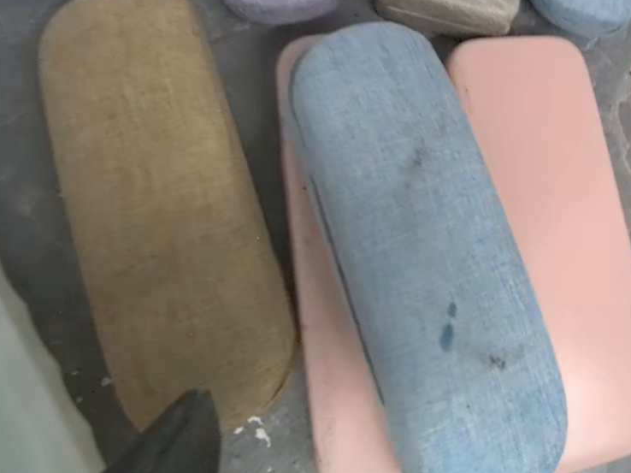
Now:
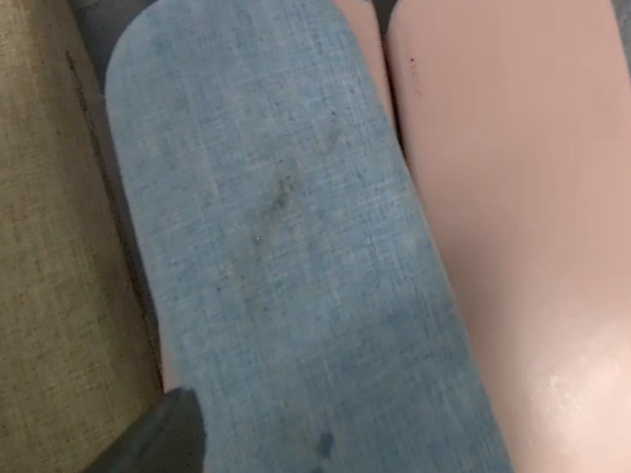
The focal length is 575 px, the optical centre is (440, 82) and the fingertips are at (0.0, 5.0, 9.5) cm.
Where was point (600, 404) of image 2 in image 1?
[588, 321]
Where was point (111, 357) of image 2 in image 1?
[268, 282]
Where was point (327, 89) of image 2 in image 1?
[437, 98]
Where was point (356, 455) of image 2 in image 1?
[469, 318]
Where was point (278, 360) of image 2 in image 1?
[422, 257]
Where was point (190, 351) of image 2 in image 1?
[369, 250]
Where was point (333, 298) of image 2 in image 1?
[449, 224]
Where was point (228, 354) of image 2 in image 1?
[393, 252]
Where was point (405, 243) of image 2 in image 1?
[486, 195]
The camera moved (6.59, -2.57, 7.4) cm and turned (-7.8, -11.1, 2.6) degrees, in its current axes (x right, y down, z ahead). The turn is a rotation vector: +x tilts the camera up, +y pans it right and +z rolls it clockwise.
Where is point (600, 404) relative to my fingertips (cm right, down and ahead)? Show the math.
In image 1: (588, 321)
Lens distortion: small
With the camera's turn undone = (588, 321) rotated by (7.8, 11.1, -2.6) degrees = (714, 238)
Shift in y = 238 - 404 = -166 px
Pixels from centre = 238 - 82 = 156 px
Depth = (focal length * move down - pixels from centre * move ahead) / shift = (575 * (-2.57) - 156 * 7.4) / (-166) = (-1477.75 - 1154.4) / (-166) = -2632.15 / (-166) = 15.9 cm
Right of the camera ≈ 4.4 cm
Down from the camera ≈ 8.4 cm
Offset = (right, down, depth) - fingertips = (4.4, 8.4, 15.9) - (0.0, 5.0, 9.5) = (4.4, 3.4, 6.4) cm
Would closing now pinch that exact spot? no
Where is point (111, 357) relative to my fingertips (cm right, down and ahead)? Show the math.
In image 1: (268, 282)
Lens distortion: small
With the camera's turn undone = (268, 282) rotated by (7.8, 11.1, -2.6) degrees = (395, 197)
Shift in x = 395 - 111 = 284 px
Pixels from centre = 395 - 440 = -45 px
Depth = (focal length * move right - pixels from centre * move ahead) / shift = (575 * 6.59 - (-45) * 7.4) / 284 = (3789.25 - (-333)) / 284 = 4122.25 / 284 = 14.5 cm
Right of the camera ≈ -8.3 cm
Down from the camera ≈ 6.5 cm
Offset = (right, down, depth) - fingertips = (-8.3, 6.5, 14.5) - (0.0, 5.0, 9.5) = (-8.3, 1.5, 5.0) cm
Would closing now pinch that exact spot? no
